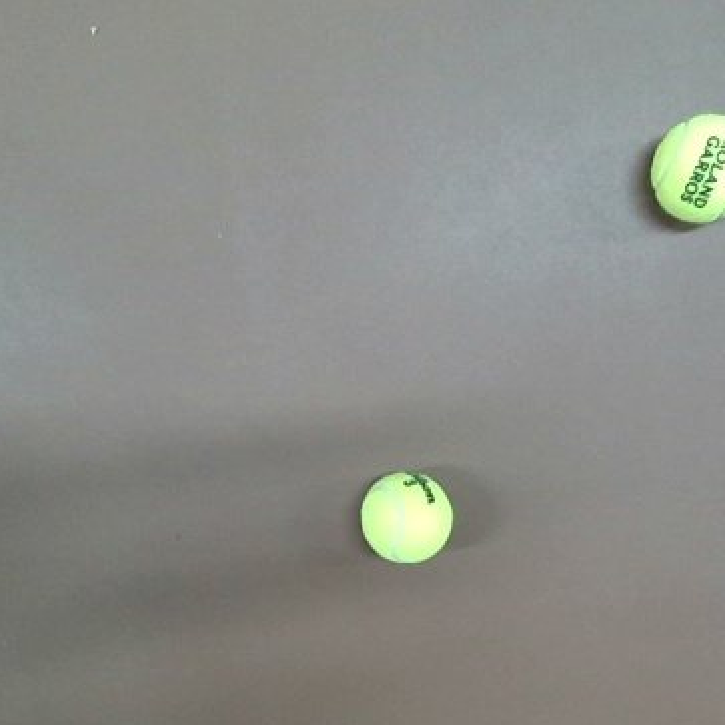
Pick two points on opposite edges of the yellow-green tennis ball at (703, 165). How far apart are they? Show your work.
Physical size ≈ 6.7 cm
Edges: (685, 120), (724, 216)
Apparent size = √((724 − 685)² + (216 − 120)²) = 104 px
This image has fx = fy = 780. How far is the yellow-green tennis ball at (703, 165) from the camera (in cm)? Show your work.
Distance from the camera = focal length × physical size / apparent size = 780 × 6.7 / 104 = 50.2 cm
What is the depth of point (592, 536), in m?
0.619
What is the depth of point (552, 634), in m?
0.638
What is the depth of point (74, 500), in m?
0.613
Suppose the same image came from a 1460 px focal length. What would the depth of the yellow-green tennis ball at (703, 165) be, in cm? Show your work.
Distance from the camera = focal length × physical size / apparent size = 1460 × 6.7 / 104 = 94.1 cm
